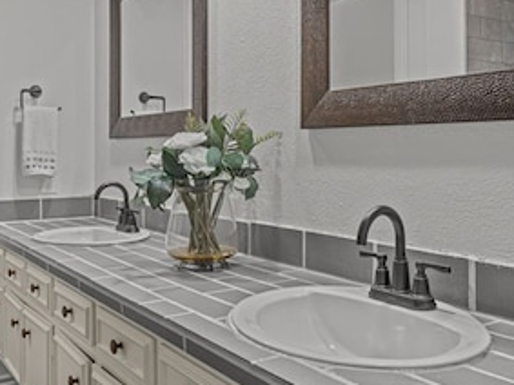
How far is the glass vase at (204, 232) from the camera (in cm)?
174.2
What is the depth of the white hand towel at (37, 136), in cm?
284.4
